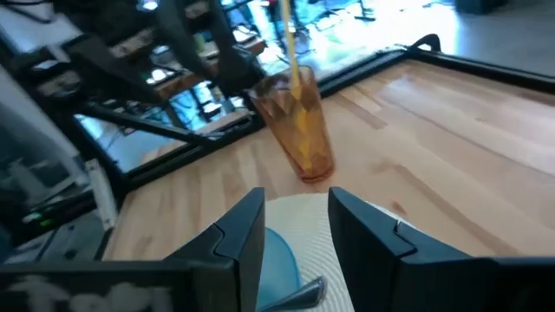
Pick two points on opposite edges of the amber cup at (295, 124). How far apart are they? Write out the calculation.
True size ~ 16.6 cm
Opposite edges: (278, 74), (314, 181)
Apparent size = sqrt((314 - 278)**2 + (181 - 74)**2) = 113 px
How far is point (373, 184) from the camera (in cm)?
38.0
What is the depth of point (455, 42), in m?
2.538
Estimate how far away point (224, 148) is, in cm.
64.6
